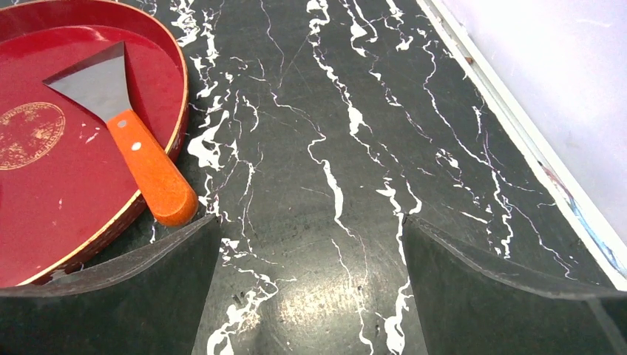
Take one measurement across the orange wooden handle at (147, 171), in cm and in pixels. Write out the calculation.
Real span ≈ 2.4 cm
Endpoints: (135, 180), (169, 157)
Span in pixels = √((169 − 135)² + (180 − 157)²) = 41 px
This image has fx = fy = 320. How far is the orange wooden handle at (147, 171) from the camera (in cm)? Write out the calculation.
Distance = focal length × real span ÷ span in pixels = 320 × 2.4 ÷ 41 = 18.7 cm
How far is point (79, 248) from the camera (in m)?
0.20
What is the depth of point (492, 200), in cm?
23.0
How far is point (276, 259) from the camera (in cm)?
21.5
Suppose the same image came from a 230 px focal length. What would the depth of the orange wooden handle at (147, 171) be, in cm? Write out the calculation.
Distance = focal length × real span ÷ span in pixels = 230 × 2.4 ÷ 41 = 13.5 cm
